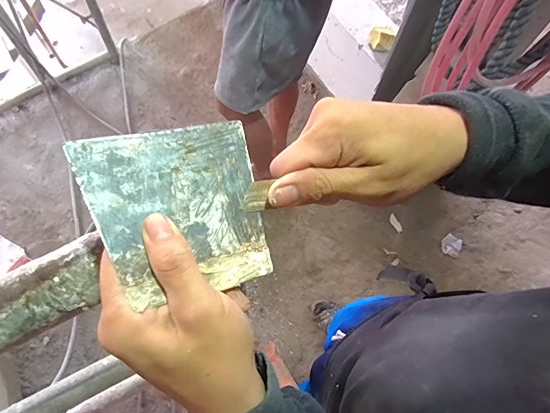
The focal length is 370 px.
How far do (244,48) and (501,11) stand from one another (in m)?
0.50

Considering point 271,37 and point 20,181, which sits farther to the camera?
point 20,181

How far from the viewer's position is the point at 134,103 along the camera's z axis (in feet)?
5.54

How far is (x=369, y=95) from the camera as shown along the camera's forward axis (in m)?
1.50

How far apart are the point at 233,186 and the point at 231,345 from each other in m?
0.10

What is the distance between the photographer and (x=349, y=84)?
5.161 feet

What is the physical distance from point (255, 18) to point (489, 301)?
73.0cm

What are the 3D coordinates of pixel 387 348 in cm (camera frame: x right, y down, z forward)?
(11.6, 15.0, 39.2)

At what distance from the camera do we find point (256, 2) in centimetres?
81.9

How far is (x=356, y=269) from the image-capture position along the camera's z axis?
1.43 meters

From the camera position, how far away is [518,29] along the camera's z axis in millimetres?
806

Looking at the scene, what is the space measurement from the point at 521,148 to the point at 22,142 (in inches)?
72.57

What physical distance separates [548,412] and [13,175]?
1.82m

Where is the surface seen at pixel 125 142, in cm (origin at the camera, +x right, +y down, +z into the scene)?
(-8.6, -3.6, 21.0)

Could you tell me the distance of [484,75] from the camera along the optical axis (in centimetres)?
88.9

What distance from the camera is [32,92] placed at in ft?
5.40

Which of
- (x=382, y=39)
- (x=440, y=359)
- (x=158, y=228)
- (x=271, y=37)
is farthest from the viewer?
(x=382, y=39)

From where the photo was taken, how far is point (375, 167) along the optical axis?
21.7 centimetres

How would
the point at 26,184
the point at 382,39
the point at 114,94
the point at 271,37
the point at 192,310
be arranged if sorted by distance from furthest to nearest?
the point at 114,94 > the point at 26,184 > the point at 382,39 > the point at 271,37 > the point at 192,310

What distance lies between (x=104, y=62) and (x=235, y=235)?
1840 millimetres

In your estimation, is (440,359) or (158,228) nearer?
(158,228)

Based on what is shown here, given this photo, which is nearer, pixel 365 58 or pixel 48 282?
pixel 48 282

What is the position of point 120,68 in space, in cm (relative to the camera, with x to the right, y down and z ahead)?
(-73.2, -63.7, 176.1)
